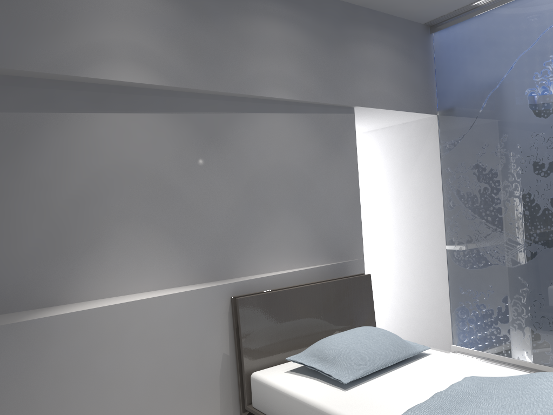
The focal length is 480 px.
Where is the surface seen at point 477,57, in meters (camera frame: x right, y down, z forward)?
(1.55, -1.16, 3.68)

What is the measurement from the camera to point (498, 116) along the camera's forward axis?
357 centimetres

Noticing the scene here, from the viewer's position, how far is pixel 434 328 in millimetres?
4170

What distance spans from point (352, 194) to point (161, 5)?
5.78 ft

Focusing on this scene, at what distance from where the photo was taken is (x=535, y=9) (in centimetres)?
331

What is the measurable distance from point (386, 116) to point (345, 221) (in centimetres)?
109

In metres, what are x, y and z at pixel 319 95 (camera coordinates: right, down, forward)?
(0.29, -0.76, 3.25)

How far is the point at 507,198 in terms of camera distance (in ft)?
11.6

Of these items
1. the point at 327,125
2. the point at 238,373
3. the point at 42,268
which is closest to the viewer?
the point at 42,268

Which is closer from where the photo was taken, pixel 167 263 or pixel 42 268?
pixel 42 268

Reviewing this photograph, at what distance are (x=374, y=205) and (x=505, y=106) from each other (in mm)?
1544

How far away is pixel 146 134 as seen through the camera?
2.59 metres

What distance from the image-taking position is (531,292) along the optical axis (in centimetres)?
343

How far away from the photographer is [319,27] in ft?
10.8

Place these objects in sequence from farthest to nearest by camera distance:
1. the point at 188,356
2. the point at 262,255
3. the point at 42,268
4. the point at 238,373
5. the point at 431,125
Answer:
1. the point at 431,125
2. the point at 262,255
3. the point at 238,373
4. the point at 188,356
5. the point at 42,268

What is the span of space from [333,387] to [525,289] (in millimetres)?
1939

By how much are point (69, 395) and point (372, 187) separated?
131 inches

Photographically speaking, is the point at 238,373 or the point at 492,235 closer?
the point at 238,373

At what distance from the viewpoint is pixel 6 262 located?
219 centimetres

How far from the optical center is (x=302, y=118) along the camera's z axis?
3211 millimetres

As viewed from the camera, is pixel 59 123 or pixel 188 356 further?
pixel 188 356

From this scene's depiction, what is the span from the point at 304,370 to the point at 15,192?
1.69m

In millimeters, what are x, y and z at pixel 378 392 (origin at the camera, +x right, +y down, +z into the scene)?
(471, 851, 2203)
